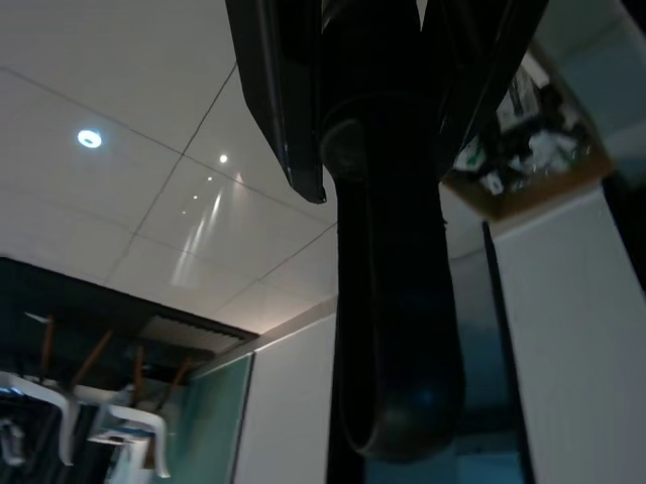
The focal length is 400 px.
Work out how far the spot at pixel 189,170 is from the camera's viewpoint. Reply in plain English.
The estimated depth of the spot at pixel 189,170 from the camera is 100.7cm.
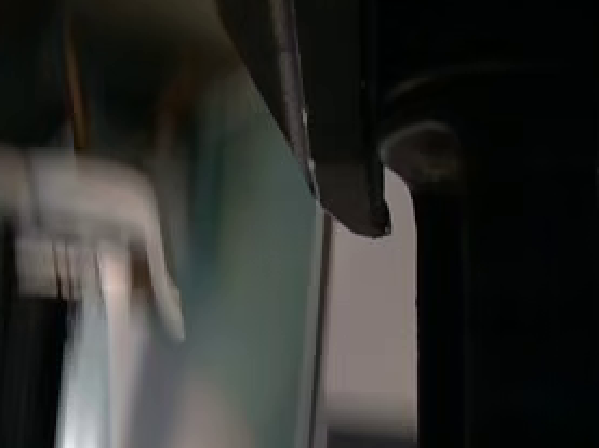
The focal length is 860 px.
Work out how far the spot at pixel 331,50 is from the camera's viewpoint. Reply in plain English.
The estimated depth of the spot at pixel 331,50 from the camera is 7.0cm.
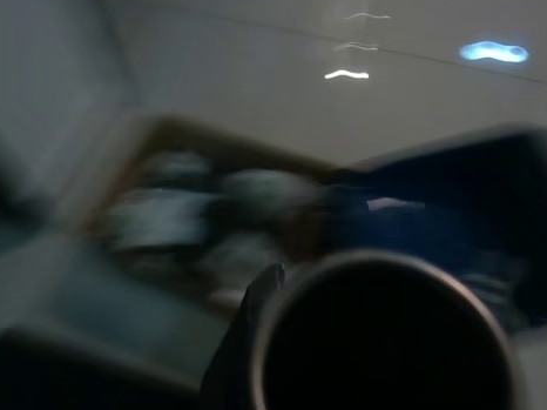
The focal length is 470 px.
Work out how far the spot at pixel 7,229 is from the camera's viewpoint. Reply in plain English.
The estimated depth of the spot at pixel 7,229 from the camera is 84.6cm.
